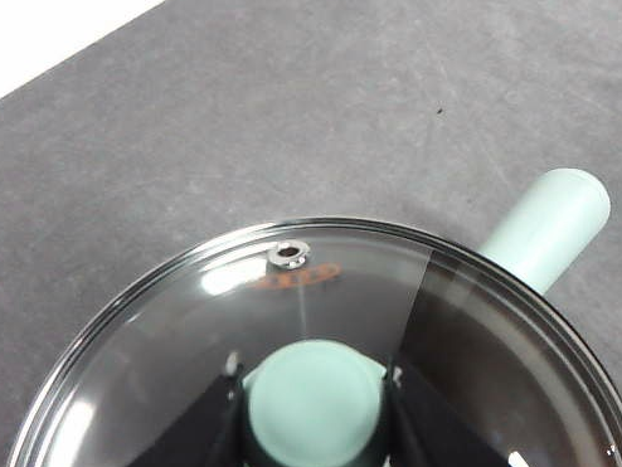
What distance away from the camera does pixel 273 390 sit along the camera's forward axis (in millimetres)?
112

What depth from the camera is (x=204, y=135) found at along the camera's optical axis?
43.0 cm

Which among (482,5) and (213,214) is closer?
(213,214)

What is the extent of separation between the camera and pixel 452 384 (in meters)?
0.19

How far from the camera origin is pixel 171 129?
1.427 ft

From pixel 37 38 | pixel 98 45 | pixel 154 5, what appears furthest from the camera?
pixel 154 5

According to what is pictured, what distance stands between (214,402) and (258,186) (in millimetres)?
303

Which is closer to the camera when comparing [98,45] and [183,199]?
[183,199]

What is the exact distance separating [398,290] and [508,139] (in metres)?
0.27

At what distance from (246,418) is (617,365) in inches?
10.57

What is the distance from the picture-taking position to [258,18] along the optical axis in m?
0.52

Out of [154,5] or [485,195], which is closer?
[485,195]

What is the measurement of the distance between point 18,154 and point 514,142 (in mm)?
361

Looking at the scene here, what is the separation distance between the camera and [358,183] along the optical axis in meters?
0.40

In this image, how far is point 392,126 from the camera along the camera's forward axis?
429 mm

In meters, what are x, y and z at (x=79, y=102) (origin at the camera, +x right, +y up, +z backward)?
(-0.183, 0.104, -0.458)

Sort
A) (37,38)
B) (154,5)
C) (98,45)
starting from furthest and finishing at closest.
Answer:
(154,5), (98,45), (37,38)

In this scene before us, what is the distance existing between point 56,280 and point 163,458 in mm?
304

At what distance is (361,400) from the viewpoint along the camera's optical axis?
4.36 inches

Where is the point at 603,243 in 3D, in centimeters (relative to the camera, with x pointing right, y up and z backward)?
(18.3, -0.6, -35.7)

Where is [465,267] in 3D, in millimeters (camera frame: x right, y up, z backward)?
(51, -11, -187)

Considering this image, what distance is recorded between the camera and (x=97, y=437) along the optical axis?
6.41 inches

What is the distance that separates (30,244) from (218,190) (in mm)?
125
